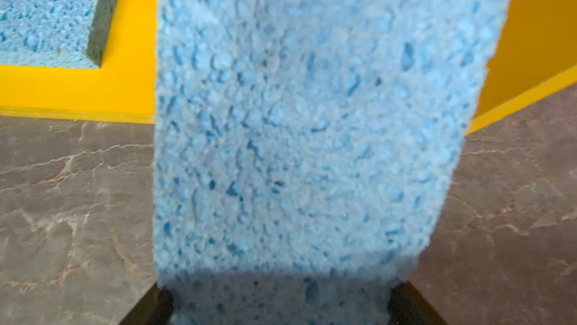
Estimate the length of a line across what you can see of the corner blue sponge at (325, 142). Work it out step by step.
Actual span ≈ 6.7 cm
Edges: (157, 115), (456, 164)
Span in pixels = √((456 − 157)² + (164 − 115)²) = 303 px
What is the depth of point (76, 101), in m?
0.151
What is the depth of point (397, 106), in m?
0.059
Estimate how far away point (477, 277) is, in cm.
14.5
